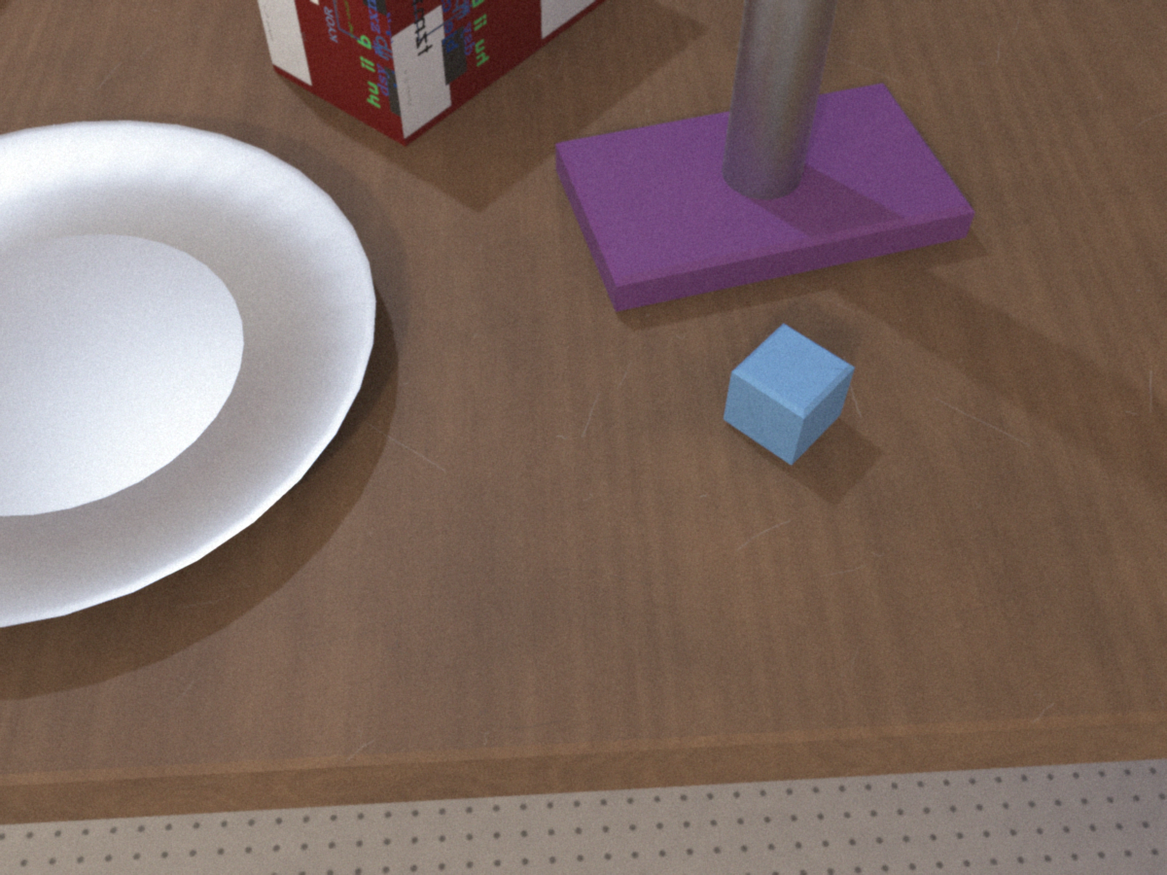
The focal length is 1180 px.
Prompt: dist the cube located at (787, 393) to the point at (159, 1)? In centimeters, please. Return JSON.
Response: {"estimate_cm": 30.6}

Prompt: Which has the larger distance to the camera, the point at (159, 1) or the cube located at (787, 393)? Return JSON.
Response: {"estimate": "point at (159, 1)"}

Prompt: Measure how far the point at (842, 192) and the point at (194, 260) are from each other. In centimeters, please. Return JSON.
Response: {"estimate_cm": 20.6}

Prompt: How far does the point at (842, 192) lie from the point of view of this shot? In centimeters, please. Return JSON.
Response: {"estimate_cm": 37.5}

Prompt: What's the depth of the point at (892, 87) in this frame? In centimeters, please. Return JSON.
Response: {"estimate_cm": 43.1}

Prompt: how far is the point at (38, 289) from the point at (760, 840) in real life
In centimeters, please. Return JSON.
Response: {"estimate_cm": 69.7}

